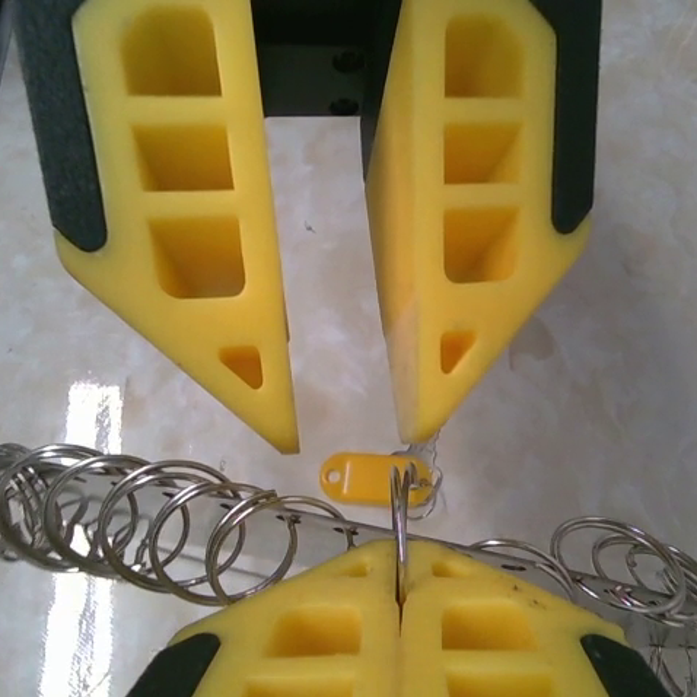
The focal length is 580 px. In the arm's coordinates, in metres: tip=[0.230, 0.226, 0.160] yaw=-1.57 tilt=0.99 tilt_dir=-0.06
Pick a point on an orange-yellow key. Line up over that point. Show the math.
Orange-yellow key: at (368, 474)
Where the gripper would land: (367, 642)
Error right in the image ≈ -0.002 m
Error up in the image ≈ 0.065 m
Image right, in the arm's axes = (cos(yaw), sin(yaw)) = (cos(-1.57), sin(-1.57)) = (0.001, -1.000)
Image up, in the arm's axes = (-sin(yaw), cos(yaw)) = (1.000, 0.001)
Move = error right × image right + error up × image up = -0.002 × (0.001, -1.000) + 0.065 × (1.000, 0.001) = (0.065, 0.002) m
Target = tip + move = (0.230, 0.226) + (0.065, 0.002) = (0.295, 0.228) m
Length of the move = √(0.065² + 0.002²) = 0.065 m
Already lined up (within 0.02 m)? 0.065 ≥ 0.02, so no
